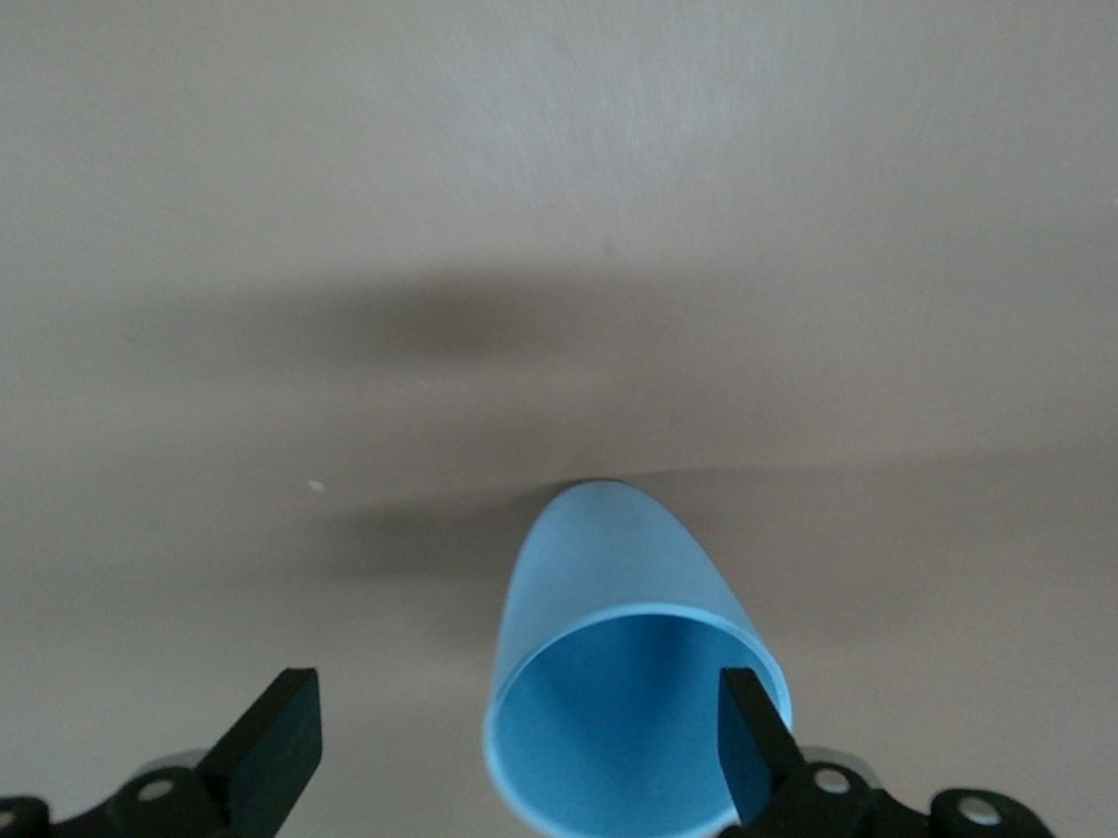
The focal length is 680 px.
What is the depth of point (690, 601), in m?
0.17
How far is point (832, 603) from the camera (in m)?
0.29
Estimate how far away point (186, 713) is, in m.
0.29
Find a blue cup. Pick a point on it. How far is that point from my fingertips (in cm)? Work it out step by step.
Where the fingertips would meet: pixel (521, 682), depth ~ 16.4 cm
Blue cup: pixel (612, 746), depth ~ 21.3 cm
Ahead = object depth - fingertip depth = 21.3 - 16.4 = 4.9 cm
Right of the fingertips ~ 2.5 cm
Down from the fingertips ~ 3.9 cm
Total distance = sqrt(ahead**2 + right**2 + down**2) = sqrt(4.9**2 + 2.5**2 + 3.9**2) = 6.7 cm
